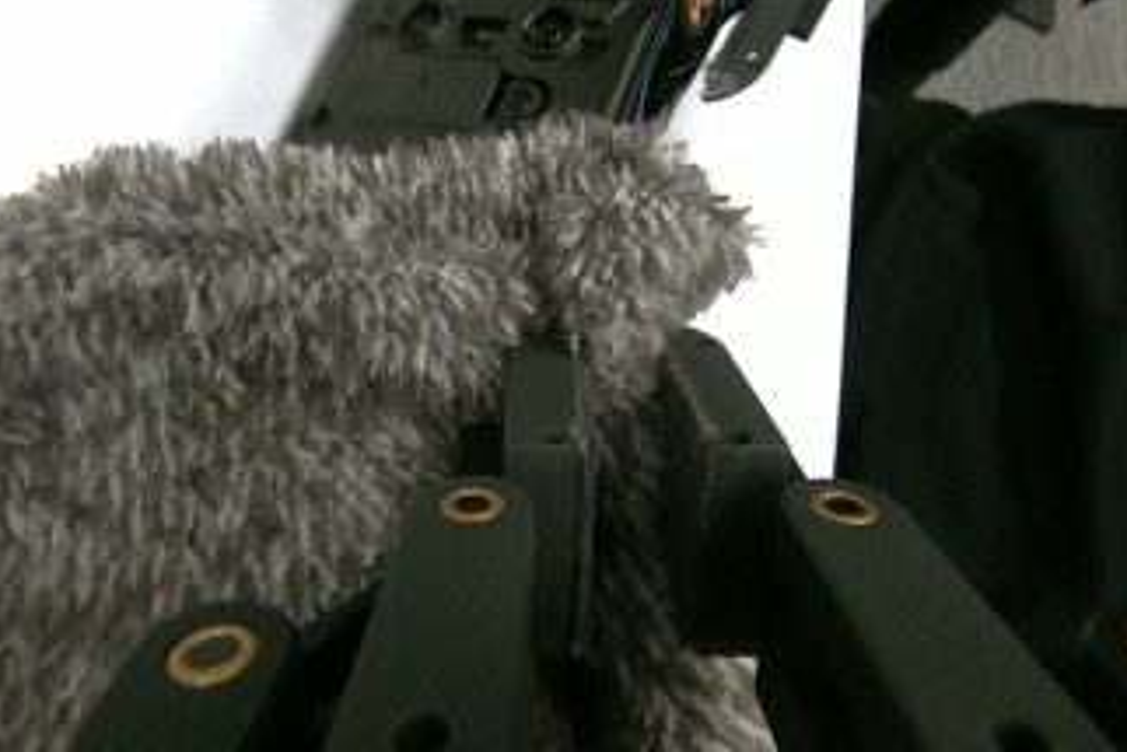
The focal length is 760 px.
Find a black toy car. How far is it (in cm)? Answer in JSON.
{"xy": [530, 12], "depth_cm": 14.0}
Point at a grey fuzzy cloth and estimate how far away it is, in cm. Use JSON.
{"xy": [204, 330], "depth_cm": 10.7}
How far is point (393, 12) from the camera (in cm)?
15.2
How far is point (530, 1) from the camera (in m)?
0.14
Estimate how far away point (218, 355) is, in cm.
10.7
